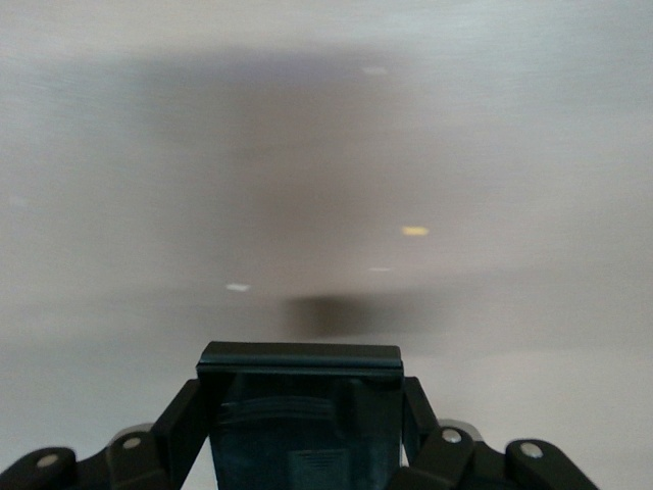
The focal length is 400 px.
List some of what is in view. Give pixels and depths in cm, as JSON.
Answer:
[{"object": "black glossy phone", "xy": [300, 429], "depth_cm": 14.3}]

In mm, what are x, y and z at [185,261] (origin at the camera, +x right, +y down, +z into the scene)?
(-64, 7, 175)

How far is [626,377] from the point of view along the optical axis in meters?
0.187

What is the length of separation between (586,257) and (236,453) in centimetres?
16.2

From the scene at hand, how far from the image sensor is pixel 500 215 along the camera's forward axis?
0.158 meters

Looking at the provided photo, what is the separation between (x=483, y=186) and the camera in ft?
0.504

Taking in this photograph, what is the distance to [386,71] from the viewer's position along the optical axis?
139 mm

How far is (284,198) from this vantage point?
161mm

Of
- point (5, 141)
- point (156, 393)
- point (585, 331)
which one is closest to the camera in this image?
point (5, 141)

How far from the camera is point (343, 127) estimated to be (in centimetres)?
14.8

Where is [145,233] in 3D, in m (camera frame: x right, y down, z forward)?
(-0.080, -0.006, 0.171)

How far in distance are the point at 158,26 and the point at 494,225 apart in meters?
0.146

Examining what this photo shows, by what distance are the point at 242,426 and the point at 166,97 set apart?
0.126 metres

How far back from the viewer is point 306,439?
145 mm

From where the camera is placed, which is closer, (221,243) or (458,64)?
(458,64)

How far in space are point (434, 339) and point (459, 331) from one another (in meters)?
0.012

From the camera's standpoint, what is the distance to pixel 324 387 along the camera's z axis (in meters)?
0.138

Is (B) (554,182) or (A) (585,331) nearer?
(B) (554,182)
